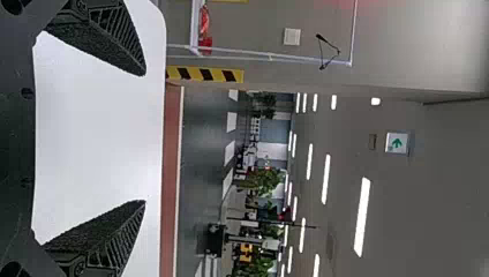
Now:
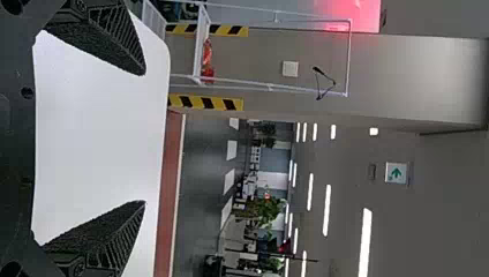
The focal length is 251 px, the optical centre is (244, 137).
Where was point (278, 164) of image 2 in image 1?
[278, 135]
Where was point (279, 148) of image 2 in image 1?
[279, 119]
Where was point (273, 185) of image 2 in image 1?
[273, 155]
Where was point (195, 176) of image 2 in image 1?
[196, 148]
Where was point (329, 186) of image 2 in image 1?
[328, 156]
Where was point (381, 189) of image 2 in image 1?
[381, 159]
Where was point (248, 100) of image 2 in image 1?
[248, 71]
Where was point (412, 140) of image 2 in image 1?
[414, 110]
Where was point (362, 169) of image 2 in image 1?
[362, 139]
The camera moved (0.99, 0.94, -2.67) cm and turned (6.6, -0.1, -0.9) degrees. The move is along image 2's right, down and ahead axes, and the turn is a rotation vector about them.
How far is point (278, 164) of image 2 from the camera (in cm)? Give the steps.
In image 1: (278, 135)
Lens distortion: small
Without the rotation = (278, 135) rotated by (-6.6, 0.1, 0.9) degrees = (278, 165)
Parallax in y = 165 − 164 = 1 px, too small to triangulate
Depth by eye ≈ 1342.6 cm
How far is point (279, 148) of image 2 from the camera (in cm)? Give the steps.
In image 1: (279, 119)
Lens distortion: small
Without the rotation = (279, 119) rotated by (-6.6, 0.1, 0.9) degrees = (279, 149)
Parallax in y = 149 − 148 = 1 px, too small to triangulate
Depth by eye ≈ 1346.5 cm
